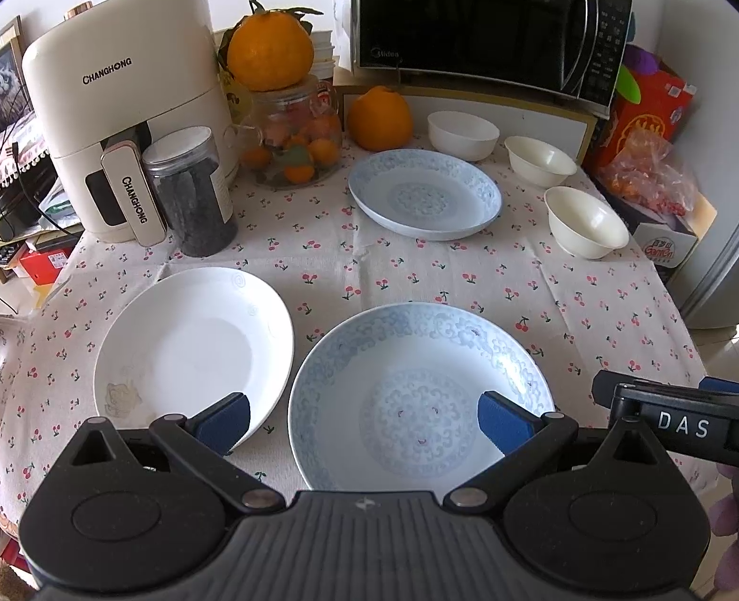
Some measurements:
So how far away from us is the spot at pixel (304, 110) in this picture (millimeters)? 370
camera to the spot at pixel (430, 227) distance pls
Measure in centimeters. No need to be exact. 37
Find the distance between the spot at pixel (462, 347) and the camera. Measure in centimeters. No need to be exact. 27
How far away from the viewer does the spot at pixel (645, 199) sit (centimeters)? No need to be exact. 58
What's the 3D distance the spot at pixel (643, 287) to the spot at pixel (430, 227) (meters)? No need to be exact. 0.28
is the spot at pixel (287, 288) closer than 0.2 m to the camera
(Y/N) N.
